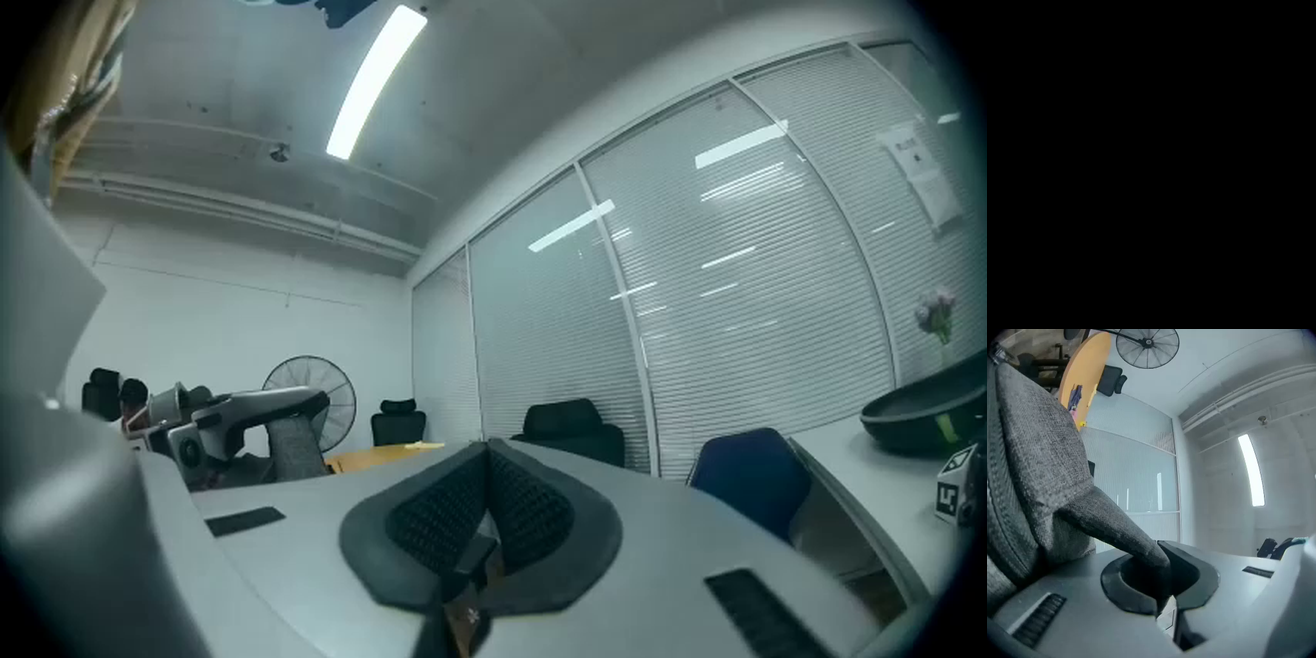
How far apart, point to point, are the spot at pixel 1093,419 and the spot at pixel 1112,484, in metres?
0.99 meters.
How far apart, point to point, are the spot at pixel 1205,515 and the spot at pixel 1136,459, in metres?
2.05 meters.
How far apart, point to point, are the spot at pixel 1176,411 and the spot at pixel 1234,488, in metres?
2.39 meters.
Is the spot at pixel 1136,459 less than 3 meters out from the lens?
Yes.
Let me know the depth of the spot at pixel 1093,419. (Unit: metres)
1.06 meters.
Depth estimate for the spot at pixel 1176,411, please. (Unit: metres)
2.00 meters.
